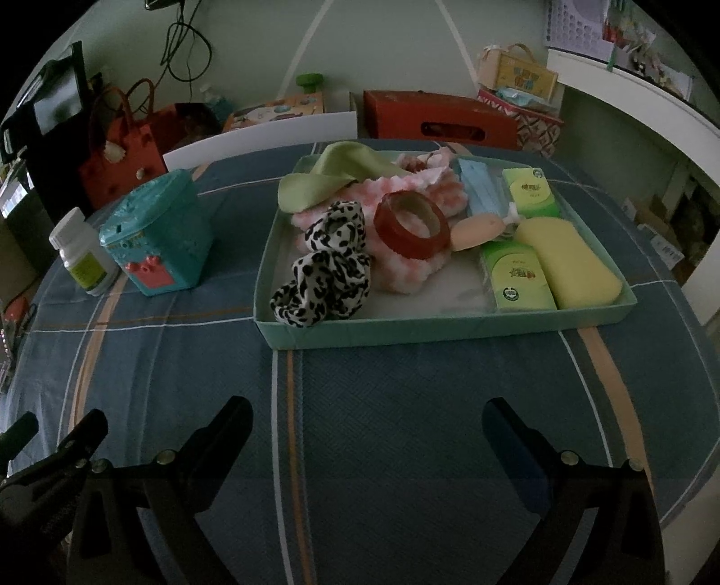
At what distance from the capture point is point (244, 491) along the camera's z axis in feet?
0.375

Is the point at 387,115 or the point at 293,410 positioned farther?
the point at 387,115

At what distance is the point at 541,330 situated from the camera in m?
0.164

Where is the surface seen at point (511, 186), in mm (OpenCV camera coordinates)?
(142, -127, 219)

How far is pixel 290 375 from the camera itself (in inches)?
6.13

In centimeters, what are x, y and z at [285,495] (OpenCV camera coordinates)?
(-4.0, 9.0, 11.5)

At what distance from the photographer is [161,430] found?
131 millimetres

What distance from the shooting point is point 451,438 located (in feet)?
0.431

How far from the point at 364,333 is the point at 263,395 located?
0.226 feet

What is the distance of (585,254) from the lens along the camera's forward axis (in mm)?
171

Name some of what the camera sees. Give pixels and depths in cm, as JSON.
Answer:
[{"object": "matt cardboard tray", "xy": [450, 326], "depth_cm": 15.0}, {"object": "tablecloth", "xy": [405, 405], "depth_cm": 14.4}, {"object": "glossy red tape roll", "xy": [414, 225], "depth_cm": 18.4}, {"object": "leopard-print fabric scrunchie", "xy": [329, 270], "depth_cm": 13.3}]

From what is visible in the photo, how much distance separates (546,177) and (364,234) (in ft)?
1.207

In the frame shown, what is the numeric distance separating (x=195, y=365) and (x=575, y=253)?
0.296 metres

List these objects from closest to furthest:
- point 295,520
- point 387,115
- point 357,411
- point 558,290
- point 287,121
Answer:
point 295,520 < point 357,411 < point 558,290 < point 287,121 < point 387,115

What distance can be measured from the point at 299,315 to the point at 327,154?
13.2cm

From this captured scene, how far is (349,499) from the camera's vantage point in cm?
11.4

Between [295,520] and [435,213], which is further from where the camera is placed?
[435,213]

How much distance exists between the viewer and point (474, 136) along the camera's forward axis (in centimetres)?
47.5
